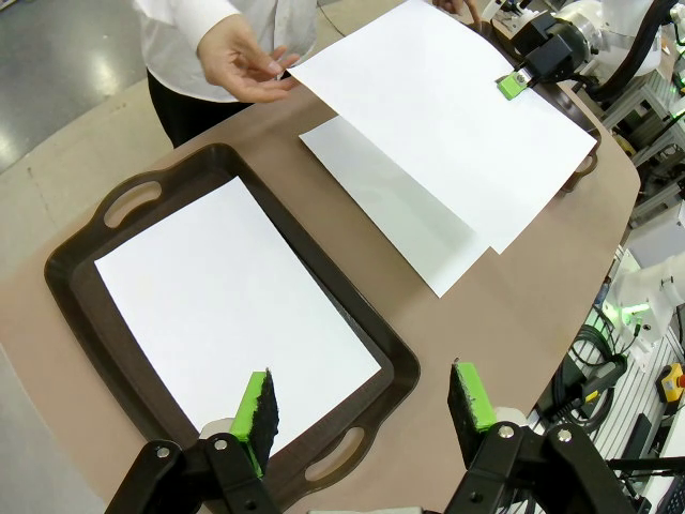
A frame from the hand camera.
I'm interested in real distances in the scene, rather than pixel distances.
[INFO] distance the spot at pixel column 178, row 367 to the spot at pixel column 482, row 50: 50 centimeters.
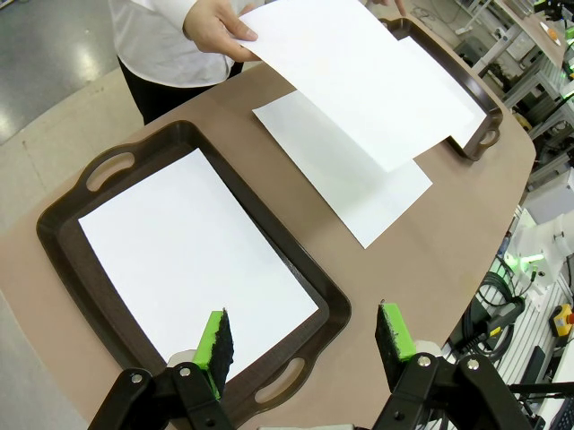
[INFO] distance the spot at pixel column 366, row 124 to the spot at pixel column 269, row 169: 19 centimeters.
